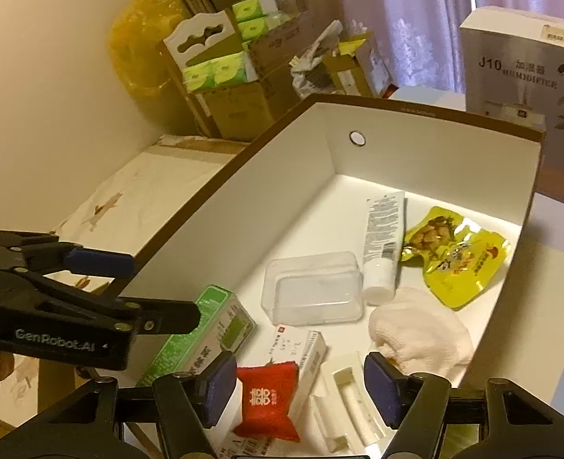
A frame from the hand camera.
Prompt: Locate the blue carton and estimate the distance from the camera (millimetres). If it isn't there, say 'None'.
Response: None

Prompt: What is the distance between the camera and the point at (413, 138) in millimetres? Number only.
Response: 323

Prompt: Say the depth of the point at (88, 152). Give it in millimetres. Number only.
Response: 1334

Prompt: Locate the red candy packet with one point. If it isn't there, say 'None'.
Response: (267, 404)

